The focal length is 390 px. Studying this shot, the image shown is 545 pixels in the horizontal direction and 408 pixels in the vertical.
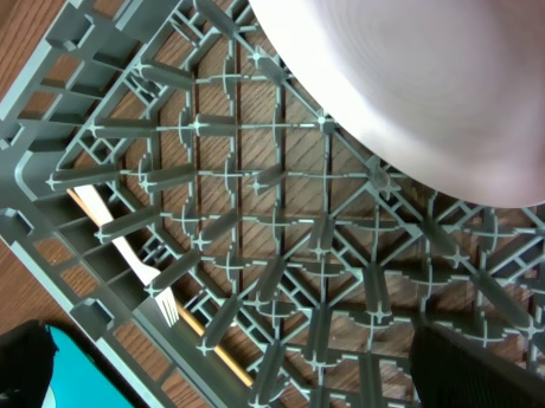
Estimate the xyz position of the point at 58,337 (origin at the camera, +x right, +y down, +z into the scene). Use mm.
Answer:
(-229, 144, 389)

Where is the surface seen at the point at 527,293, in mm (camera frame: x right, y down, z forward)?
(180, 64, 293)

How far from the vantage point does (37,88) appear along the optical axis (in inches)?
10.06

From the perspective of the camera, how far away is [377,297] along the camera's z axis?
0.25 meters

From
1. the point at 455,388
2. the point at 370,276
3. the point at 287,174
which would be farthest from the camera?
the point at 287,174

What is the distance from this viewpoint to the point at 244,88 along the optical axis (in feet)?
1.03

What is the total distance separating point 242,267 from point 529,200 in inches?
8.40

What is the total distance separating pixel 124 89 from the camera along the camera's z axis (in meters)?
0.33

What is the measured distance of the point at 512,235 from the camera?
11.42 inches

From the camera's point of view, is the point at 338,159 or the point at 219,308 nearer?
the point at 338,159

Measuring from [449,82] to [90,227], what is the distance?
30.5cm

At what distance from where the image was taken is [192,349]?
0.32 meters

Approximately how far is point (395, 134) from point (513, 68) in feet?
0.26

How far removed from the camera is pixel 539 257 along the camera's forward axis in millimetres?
287

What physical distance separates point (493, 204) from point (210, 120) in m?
0.18

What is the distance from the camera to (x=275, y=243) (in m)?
0.33

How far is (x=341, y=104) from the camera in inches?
9.69

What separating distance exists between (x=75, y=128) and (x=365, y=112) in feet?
0.84

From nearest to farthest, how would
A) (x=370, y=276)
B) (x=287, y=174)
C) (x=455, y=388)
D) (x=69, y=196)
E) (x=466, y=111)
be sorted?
1. (x=455, y=388)
2. (x=466, y=111)
3. (x=370, y=276)
4. (x=287, y=174)
5. (x=69, y=196)

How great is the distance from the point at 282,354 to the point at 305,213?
0.395 feet

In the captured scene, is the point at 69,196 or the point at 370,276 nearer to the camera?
the point at 370,276

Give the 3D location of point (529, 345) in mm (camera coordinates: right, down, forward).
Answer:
(189, 106, 306)

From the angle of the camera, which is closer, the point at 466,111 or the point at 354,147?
the point at 466,111
